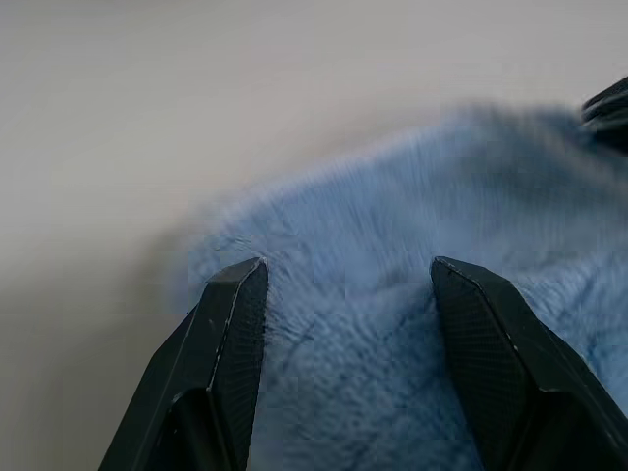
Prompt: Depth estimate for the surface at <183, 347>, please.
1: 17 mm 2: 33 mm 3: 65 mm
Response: 3

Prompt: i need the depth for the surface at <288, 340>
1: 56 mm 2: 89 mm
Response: 2

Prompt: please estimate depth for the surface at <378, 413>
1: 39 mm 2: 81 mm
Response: 2

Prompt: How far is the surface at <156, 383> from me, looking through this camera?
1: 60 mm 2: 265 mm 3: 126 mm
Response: 1

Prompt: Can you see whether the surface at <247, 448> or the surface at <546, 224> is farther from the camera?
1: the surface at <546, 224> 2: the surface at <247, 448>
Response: 1

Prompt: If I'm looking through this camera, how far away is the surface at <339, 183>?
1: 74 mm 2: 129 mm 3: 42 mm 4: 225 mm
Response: 2

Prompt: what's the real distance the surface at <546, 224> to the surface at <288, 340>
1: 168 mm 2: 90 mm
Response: 2

